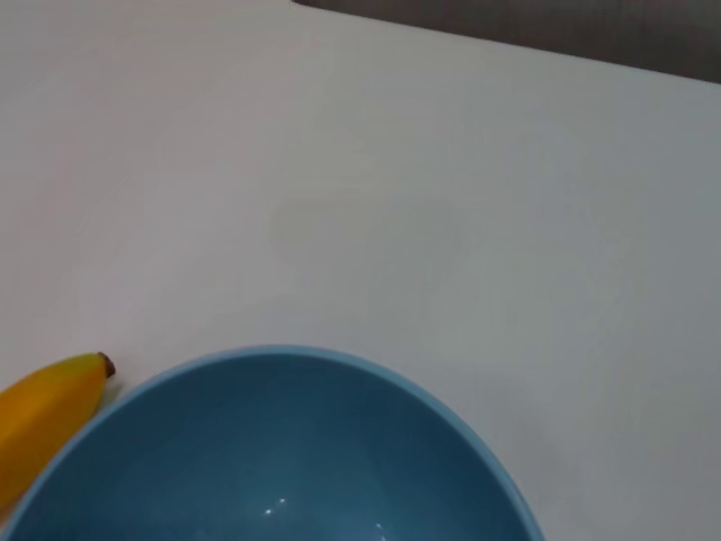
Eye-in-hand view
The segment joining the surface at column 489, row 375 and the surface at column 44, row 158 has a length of 30.8 cm.
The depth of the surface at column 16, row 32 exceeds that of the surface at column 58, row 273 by 16.2 cm.
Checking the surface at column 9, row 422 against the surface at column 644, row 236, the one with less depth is the surface at column 9, row 422.
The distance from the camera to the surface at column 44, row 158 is 42.9 cm.
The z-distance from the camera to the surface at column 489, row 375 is 30.4 cm.
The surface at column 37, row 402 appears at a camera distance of 27.3 cm.
